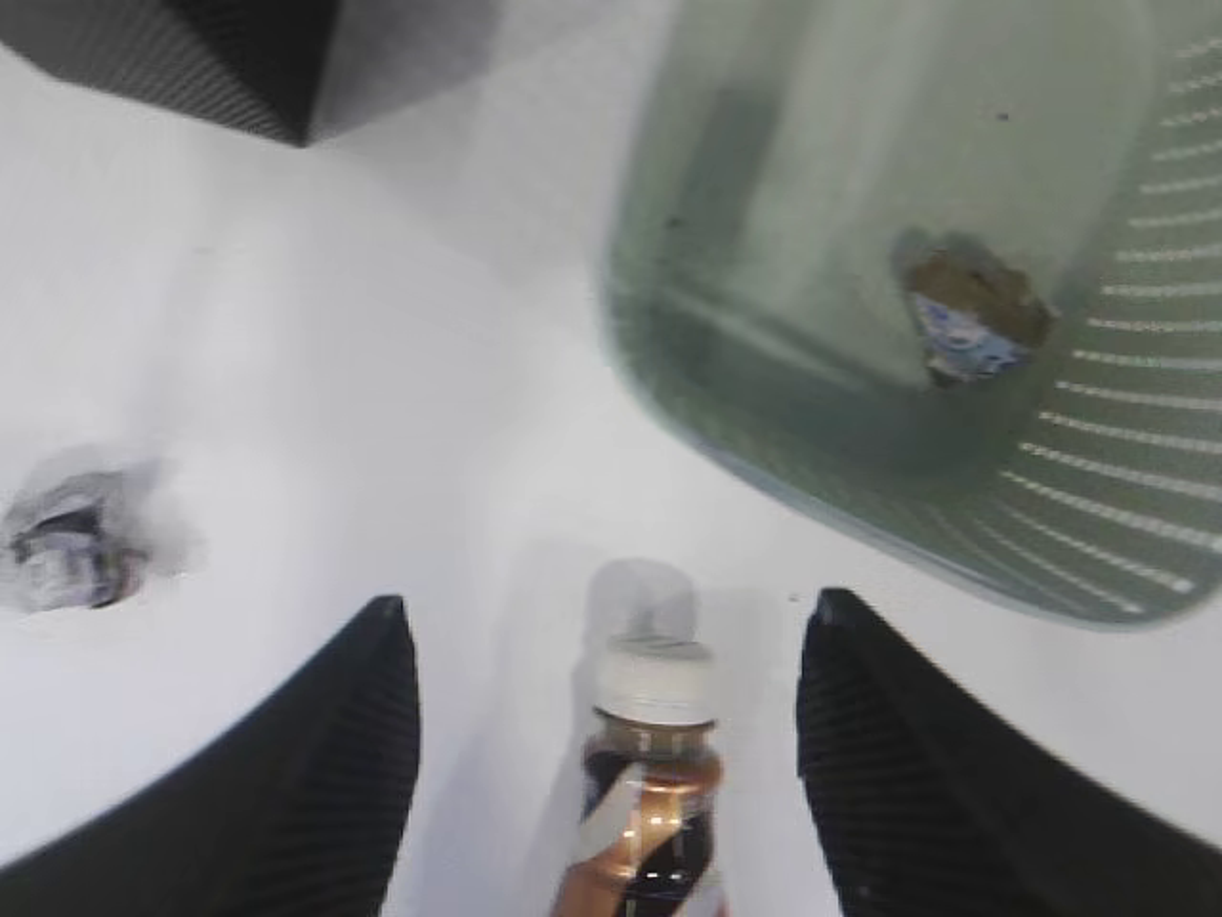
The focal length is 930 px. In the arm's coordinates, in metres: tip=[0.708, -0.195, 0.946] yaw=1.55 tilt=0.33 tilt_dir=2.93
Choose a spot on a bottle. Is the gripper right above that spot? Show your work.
Bottle: at (642, 860)
Spot straight below the gripper: (561, 454)
Gap right in the image ≈ 0.017 m
Gap up in the image ≈ -0.095 m
Image right, in the arm's axes = (cos(yaw), sin(yaw)) = (cos(1.55), sin(1.55)) = (0.021, 1.000)
Image up, in the arm's axes = (-sin(yaw), cos(yaw)) = (-1.000, 0.021)
Move = gap right × image right + gap up × image up = 0.017 × (0.021, 1.000) + (-0.095) × (-1.000, 0.021) = (0.095, 0.015) m
Target = tip + move = (0.708, -0.195) + (0.095, 0.015) = (0.803, -0.180) m
Length of the move = √(0.095² + 0.015²) = 0.096 m
Lined up (within 0.02 m)? 0.096 ≥ 0.02, so no
